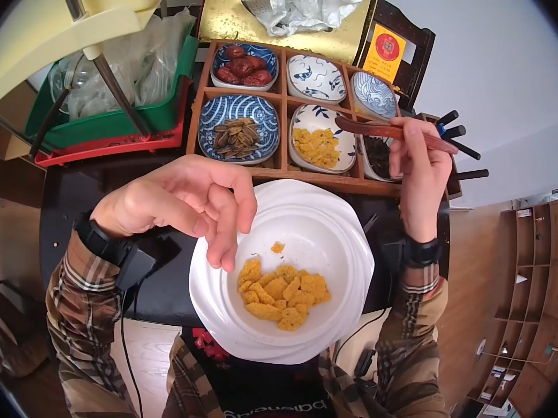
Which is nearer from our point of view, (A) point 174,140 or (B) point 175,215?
(B) point 175,215

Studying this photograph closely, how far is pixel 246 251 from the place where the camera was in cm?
25.1

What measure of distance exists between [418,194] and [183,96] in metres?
0.317

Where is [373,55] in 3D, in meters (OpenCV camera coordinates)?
(0.196, -0.315, 0.325)

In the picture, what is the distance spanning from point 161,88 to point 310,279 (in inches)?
11.65

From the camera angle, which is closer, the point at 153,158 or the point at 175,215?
the point at 175,215

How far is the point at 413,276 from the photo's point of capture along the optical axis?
0.805 feet

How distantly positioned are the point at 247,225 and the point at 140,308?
22.3cm

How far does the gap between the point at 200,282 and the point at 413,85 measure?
0.565 m

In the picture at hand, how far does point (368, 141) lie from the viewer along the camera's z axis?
29.9 cm

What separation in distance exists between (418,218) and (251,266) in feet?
0.675

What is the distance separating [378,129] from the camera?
0.211 m

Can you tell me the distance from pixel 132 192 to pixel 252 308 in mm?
179

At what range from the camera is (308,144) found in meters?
0.279

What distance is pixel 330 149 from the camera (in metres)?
0.288

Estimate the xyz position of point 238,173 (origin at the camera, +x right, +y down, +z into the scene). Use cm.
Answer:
(-3.3, -2.9, 16.8)

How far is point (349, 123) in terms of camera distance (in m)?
0.229

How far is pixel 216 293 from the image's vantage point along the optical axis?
20.1cm

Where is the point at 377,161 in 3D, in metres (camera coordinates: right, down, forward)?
(0.148, -0.072, 0.294)

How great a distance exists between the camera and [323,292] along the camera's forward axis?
0.252 m
